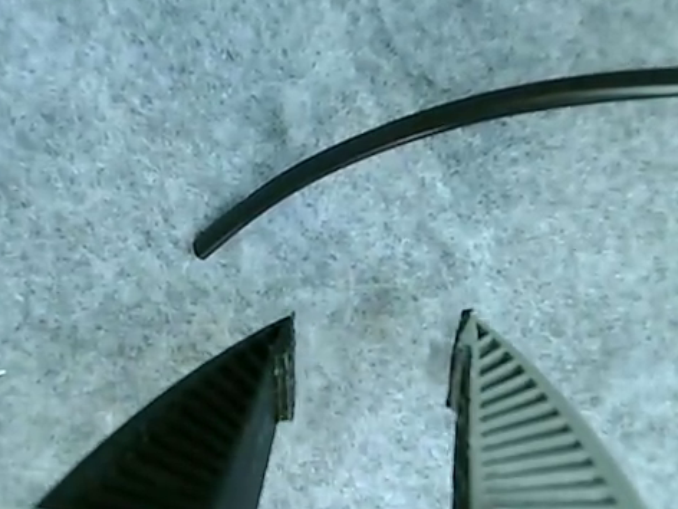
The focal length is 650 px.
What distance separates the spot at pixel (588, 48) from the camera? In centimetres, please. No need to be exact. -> 12 cm
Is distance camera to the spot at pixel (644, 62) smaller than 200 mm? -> yes
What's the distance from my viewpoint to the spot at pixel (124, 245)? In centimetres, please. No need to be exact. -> 13 cm
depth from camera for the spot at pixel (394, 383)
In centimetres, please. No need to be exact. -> 15 cm
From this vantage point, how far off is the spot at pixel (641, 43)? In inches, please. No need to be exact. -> 5 in
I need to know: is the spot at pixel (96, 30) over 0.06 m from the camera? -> yes
